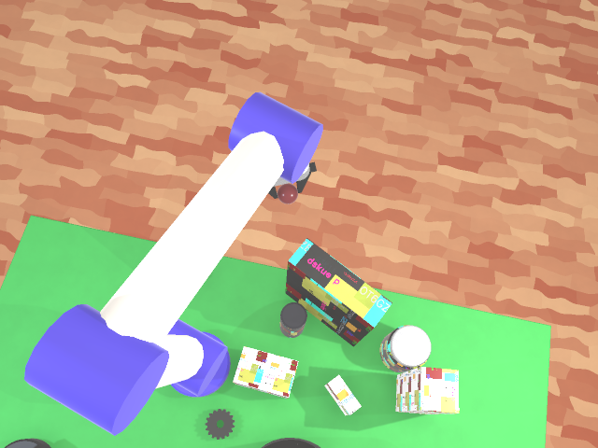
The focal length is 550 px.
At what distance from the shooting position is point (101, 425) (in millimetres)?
569

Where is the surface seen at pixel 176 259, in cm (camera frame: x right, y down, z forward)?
(-14.5, 4.2, 65.3)

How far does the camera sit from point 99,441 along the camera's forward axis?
110.9cm

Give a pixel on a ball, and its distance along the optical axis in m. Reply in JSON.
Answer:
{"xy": [287, 193], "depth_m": 1.096}

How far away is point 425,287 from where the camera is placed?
6.590ft

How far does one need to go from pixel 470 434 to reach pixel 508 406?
0.106 meters

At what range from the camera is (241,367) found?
3.584ft

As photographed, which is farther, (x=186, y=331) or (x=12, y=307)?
(x=12, y=307)

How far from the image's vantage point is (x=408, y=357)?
107.5 cm

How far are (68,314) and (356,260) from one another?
1.515m

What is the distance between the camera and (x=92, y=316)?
602 mm

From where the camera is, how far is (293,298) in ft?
3.947

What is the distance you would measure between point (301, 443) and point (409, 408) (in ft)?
0.803

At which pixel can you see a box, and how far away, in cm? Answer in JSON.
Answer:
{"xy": [265, 372], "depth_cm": 109.1}

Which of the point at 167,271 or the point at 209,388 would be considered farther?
the point at 209,388

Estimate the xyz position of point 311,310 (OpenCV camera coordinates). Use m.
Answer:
(0.028, 0.187, 1.178)

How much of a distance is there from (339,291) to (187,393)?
40.3 cm

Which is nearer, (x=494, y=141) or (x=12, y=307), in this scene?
(x=12, y=307)

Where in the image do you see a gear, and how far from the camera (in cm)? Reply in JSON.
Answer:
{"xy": [213, 424], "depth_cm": 111.0}

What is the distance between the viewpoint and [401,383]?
44.20 inches
